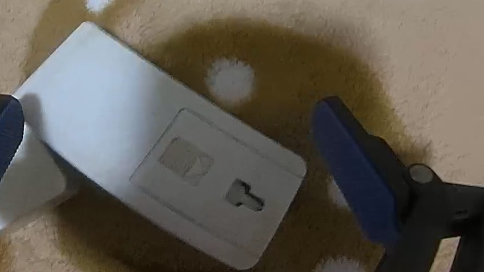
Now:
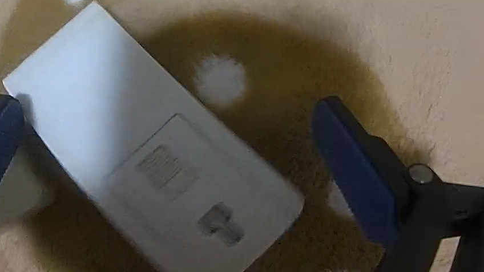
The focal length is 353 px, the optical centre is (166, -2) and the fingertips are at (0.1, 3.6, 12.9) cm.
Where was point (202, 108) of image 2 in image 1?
[213, 106]
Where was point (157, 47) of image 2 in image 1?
[170, 52]
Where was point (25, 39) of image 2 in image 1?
[47, 45]
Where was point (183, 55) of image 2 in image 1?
[195, 58]
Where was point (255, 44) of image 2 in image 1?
[261, 48]
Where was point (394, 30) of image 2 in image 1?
[394, 32]
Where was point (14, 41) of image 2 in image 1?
[39, 47]
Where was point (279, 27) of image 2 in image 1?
[284, 32]
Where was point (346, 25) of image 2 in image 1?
[347, 29]
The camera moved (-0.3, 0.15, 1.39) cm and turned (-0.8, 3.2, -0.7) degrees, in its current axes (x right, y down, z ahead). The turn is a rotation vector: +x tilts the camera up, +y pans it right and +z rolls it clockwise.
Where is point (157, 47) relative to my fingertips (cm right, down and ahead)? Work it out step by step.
In image 1: (170, 52)
Lens distortion: small
Corrected for the turn = (170, 52) rotated by (0.8, -3.2, 0.7) degrees = (150, 47)
Parallax in x = 150 - 157 = -7 px, too small to triangulate
Depth by eye ≈ 14.2 cm
Right of the camera = (x - centre x) × depth / focal length = (157 - 166) × 14.2 / 353 = -0.4 cm
Down from the camera = (y - centre y) × depth / focal length = (47 - (-2)) × 14.2 / 353 = 2.0 cm
Offset = (right, down, depth) - fingertips = (-0.4, 2.0, 14.2) - (0.1, 3.6, 12.9) = (-0.5, -1.6, 1.3) cm
Would the fingertips close on that exact spot? no
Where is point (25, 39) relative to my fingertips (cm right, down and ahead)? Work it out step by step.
In image 1: (47, 45)
Lens distortion: small
Corrected for the turn = (47, 45) rotated by (0.8, -3.2, 0.7) degrees = (24, 39)
Parallax in x = 24 - 25 = -1 px, too small to triangulate
Depth by eye ≈ 14.7 cm
Right of the camera ≈ -6.3 cm
Down from the camera ≈ 1.8 cm
Offset = (right, down, depth) - fingertips = (-6.3, 1.8, 14.7) - (0.1, 3.6, 12.9) = (-6.4, -1.8, 1.8) cm
Would the fingertips close on that exact spot? no
